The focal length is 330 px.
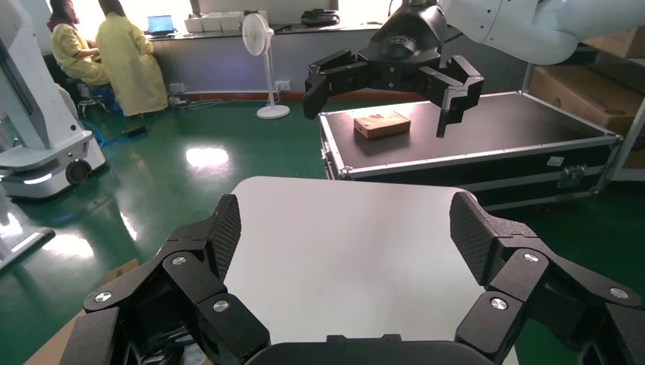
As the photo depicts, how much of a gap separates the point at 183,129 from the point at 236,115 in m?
0.540

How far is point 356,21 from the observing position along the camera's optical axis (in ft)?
10.940

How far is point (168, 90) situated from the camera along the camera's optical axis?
149.91 inches

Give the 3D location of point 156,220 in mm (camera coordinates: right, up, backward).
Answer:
(-1039, -214, -2051)

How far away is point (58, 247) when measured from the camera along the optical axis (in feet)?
6.102

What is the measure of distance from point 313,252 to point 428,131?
48.85 inches

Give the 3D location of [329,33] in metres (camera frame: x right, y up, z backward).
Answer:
(0.064, 1.525, -3.274)

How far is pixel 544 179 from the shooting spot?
1578mm

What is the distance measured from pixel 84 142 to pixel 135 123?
0.977 metres

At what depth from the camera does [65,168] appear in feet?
7.593

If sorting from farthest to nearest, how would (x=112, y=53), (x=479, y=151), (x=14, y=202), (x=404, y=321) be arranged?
(x=112, y=53), (x=14, y=202), (x=479, y=151), (x=404, y=321)

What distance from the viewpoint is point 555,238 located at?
5.780 ft

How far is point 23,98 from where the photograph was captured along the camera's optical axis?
2.112 meters

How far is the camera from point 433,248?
0.616 meters

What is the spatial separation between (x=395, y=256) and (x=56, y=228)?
225.3cm

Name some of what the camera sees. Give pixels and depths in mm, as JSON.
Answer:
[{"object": "black flight case", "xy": [487, 140], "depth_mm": 1577}]

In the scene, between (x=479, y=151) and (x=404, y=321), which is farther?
(x=479, y=151)

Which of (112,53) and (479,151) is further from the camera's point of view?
(112,53)
